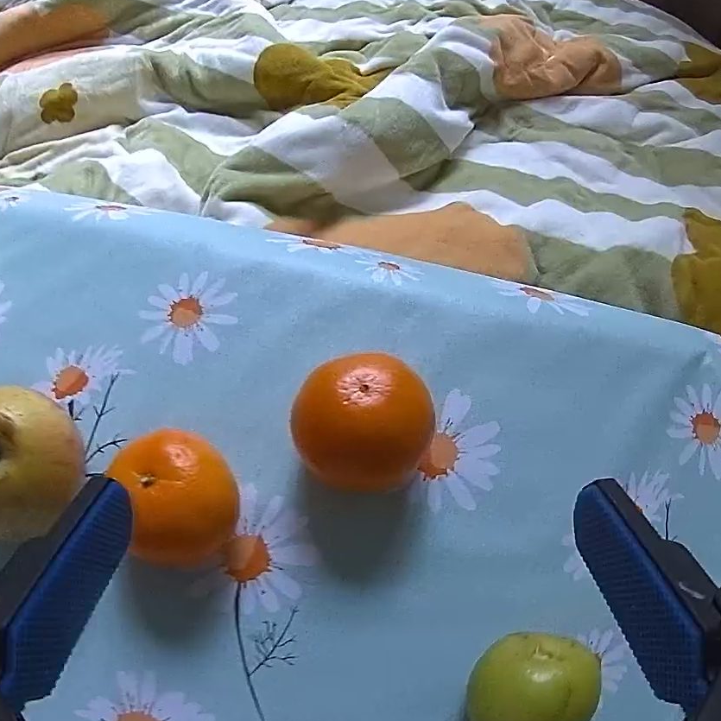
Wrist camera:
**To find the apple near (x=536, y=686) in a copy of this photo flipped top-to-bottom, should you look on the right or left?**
Right

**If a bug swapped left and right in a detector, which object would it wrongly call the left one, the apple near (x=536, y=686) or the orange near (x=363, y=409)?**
The apple

